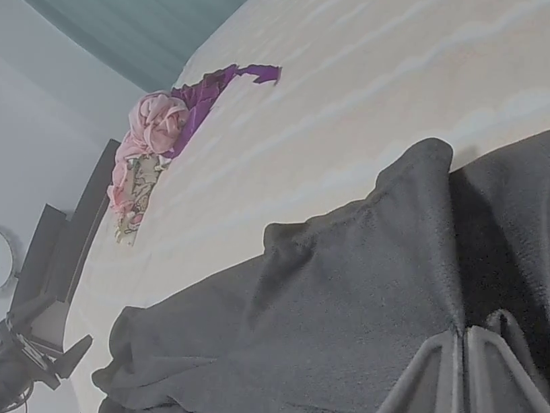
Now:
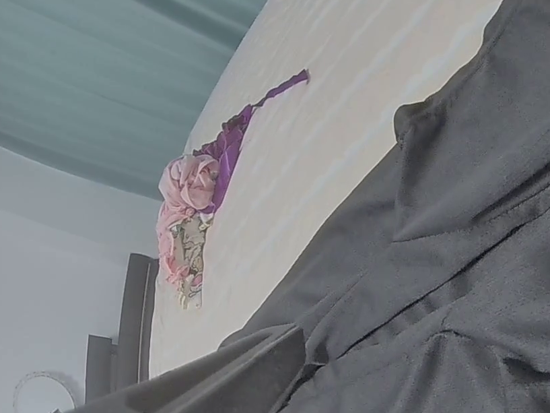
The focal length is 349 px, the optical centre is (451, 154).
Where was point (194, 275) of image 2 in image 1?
[136, 213]
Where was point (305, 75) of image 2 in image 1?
[277, 74]
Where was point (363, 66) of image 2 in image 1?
[312, 110]
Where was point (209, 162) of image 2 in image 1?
[180, 108]
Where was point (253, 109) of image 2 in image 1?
[234, 73]
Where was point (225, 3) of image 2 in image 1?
out of view
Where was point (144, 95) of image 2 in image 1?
out of view
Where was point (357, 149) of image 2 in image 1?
[267, 212]
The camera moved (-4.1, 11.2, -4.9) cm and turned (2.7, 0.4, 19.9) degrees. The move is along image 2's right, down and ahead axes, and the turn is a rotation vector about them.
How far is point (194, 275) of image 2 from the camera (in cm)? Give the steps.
In image 1: (136, 213)
Lens distortion: too large to triangulate
Estimated depth ~ 59.5 cm
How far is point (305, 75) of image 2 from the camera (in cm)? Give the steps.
In image 1: (277, 74)
Lens distortion: too large to triangulate
Estimated depth ~ 46.9 cm
